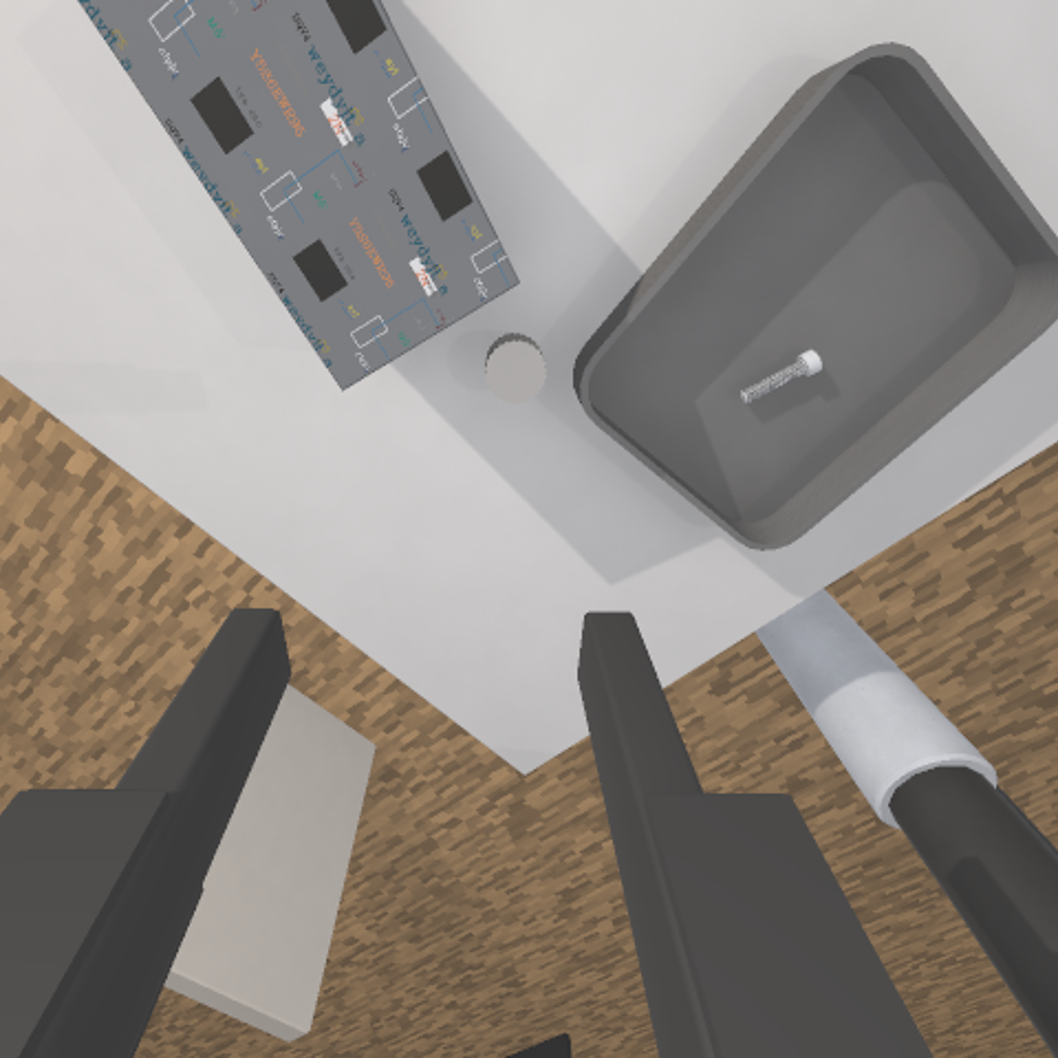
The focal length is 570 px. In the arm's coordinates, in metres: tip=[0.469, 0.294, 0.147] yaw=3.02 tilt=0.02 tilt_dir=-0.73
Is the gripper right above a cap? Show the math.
Cap: at (514, 369)
Going straight down, the gripper lands at: (469, 401)
Error right in the image ≈ 0.024 m
Error up in the image ≈ 0.024 m
Image right, in the arm's axes = (cos(yaw), sin(yaw)) = (cos(3.02), sin(3.02)) = (-0.993, 0.121)
Image up, in the arm's axes = (-sin(yaw), cos(yaw)) = (-0.121, -0.993)
Move = error right × image right + error up × image up = 0.024 × (-0.993, 0.121) + 0.024 × (-0.121, -0.993) = (-0.027, -0.021) m
Goal = tip + move = (0.469, 0.294) + (-0.027, -0.021) = (0.442, 0.273) m
Distance to move = √((-0.027)² + (-0.021)²) = 0.034 m
Lined up (within 0.02 m)? 0.034 ≥ 0.02, so no
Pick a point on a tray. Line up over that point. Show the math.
Tray: at (836, 276)
Going straight down, the gripper lands at: (469, 401)
Error right in the image ≈ 0.188 m
Error up in the image ≈ 0.068 m
Image right, in the arm's axes = (cos(yaw), sin(yaw)) = (cos(3.02), sin(3.02)) = (-0.993, 0.121)
Image up, in the arm's axes = (-sin(yaw), cos(yaw)) = (-0.121, -0.993)
Move = error right × image right + error up × image up = 0.188 × (-0.993, 0.121) + 0.068 × (-0.121, -0.993) = (-0.195, -0.045) m
Goal = tip + move = (0.469, 0.294) + (-0.195, -0.045) = (0.274, 0.249) m
Distance to move = √((-0.195)² + (-0.045)²) = 0.200 m
Lined up before moving (within 0.02 m)? 0.200 ≥ 0.02, so no
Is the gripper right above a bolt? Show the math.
Bolt: at (801, 366)
Going straight down, the gripper lands at: (469, 401)
Error right in the image ≈ 0.177 m
Error up in the image ≈ 0.025 m
Image right, in the arm's axes = (cos(yaw), sin(yaw)) = (cos(3.02), sin(3.02)) = (-0.993, 0.121)
Image up, in the arm's axes = (-sin(yaw), cos(yaw)) = (-0.121, -0.993)
Move = error right × image right + error up × image up = 0.177 × (-0.993, 0.121) + 0.025 × (-0.121, -0.993) = (-0.179, -0.003) m
Goal = tip + move = (0.469, 0.294) + (-0.179, -0.003) = (0.290, 0.291) m
Distance to move = √((-0.179)² + (-0.003)²) = 0.179 m
Lined up (within 0.02 m)? 0.179 ≥ 0.02, so no
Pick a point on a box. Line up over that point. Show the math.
Box: at (318, 164)
Going straight down, the gripper lands at: (469, 401)
Error right in the image ≈ -0.050 m
Error up in the image ≈ 0.107 m
Image right, in the arm's axes = (cos(yaw), sin(yaw)) = (cos(3.02), sin(3.02)) = (-0.993, 0.121)
Image up, in the arm's axes = (-sin(yaw), cos(yaw)) = (-0.121, -0.993)
Move = error right × image right + error up × image up = -0.050 × (-0.993, 0.121) + 0.107 × (-0.121, -0.993) = (0.037, -0.112) m
Goal = tip + move = (0.469, 0.294) + (0.037, -0.112) = (0.506, 0.182) m
Distance to move = √(0.037² + (-0.112)²) = 0.118 m
Lined up before moving (within 0.02 m)? 0.118 ≥ 0.02, so no
